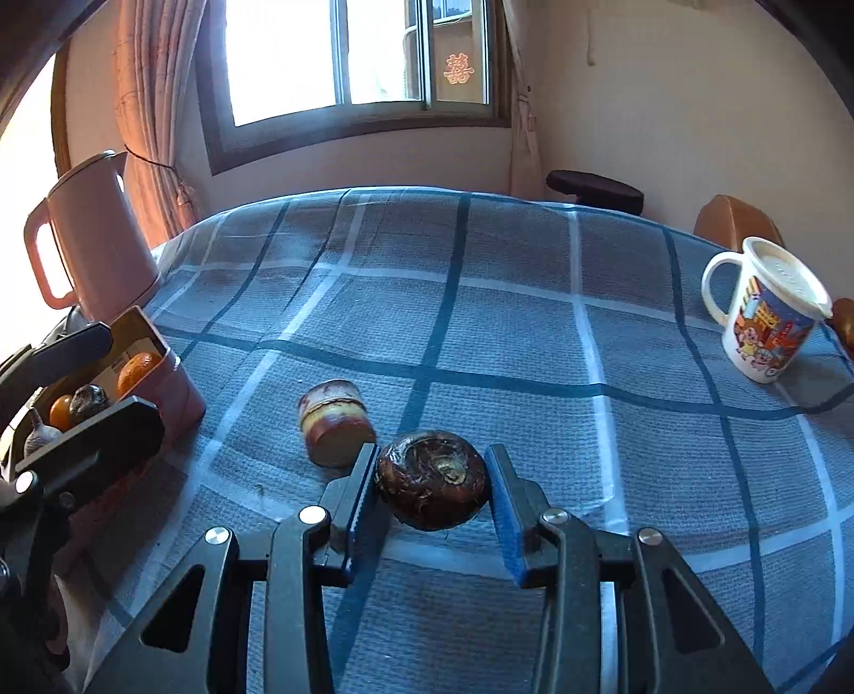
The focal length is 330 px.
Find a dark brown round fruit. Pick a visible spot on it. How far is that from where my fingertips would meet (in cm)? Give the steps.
Where the fingertips would meet: pixel (433, 458), depth ≈ 12.9 cm
Dark brown round fruit: pixel (433, 481), depth ≈ 10.0 cm
Ahead = object depth − fingertip depth = 10.0 − 12.9 = -2.9 cm
Right of the fingertips ≈ 0.0 cm
Down from the fingertips ≈ -0.1 cm
Total distance = √(ahead² + right² + down²) = √((-2.9)² + 0.0² + (-0.1)²) = 2.9 cm
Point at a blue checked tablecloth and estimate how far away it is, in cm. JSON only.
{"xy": [534, 321], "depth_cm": 23.3}
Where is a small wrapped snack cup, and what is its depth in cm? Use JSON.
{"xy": [337, 422], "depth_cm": 13.7}
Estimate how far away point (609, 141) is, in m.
1.560
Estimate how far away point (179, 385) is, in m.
0.156
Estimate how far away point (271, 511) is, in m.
0.132
